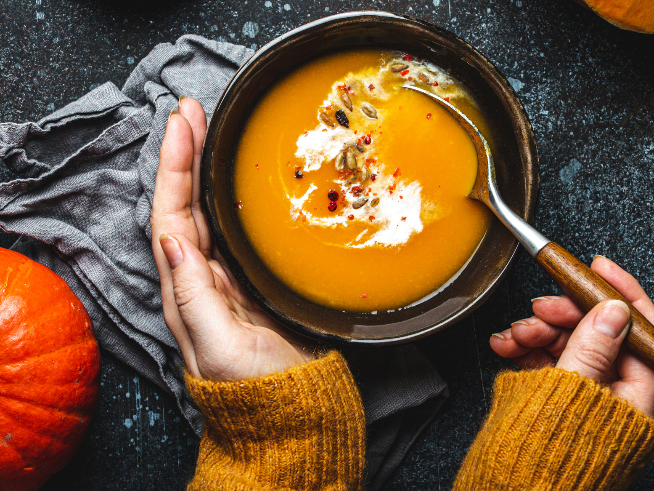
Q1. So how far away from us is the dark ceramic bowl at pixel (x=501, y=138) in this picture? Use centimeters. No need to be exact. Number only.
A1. 36

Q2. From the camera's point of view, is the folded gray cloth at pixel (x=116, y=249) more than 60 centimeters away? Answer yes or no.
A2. No.

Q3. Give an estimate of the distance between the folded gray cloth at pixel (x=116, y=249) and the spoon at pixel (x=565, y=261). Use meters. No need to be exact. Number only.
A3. 0.24

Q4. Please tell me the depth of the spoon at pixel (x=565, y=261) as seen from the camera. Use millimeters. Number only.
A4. 326

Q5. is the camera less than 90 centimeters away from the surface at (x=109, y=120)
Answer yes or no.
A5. Yes.

